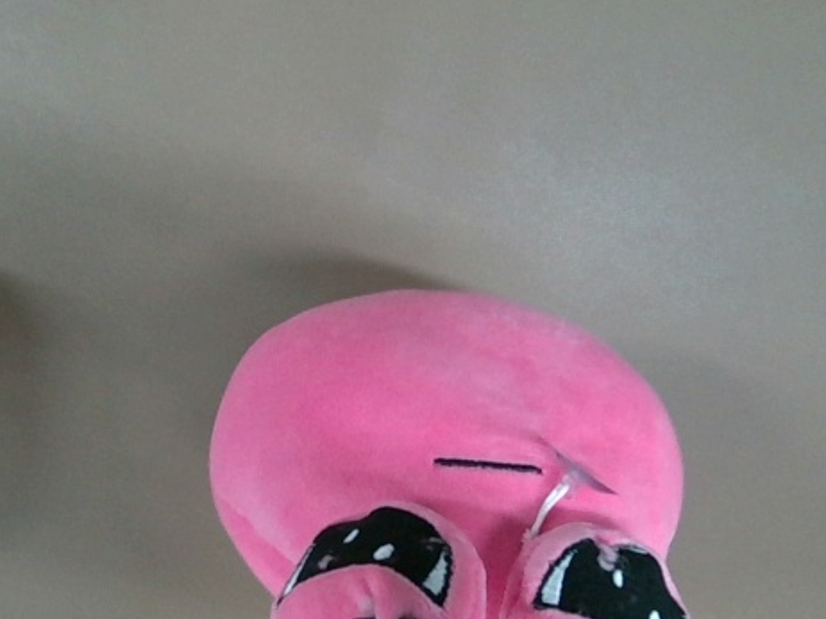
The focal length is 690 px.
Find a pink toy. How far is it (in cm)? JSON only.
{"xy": [446, 460], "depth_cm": 22.4}
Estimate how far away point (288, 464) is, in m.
0.237
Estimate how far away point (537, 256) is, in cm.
42.5
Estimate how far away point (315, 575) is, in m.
0.159
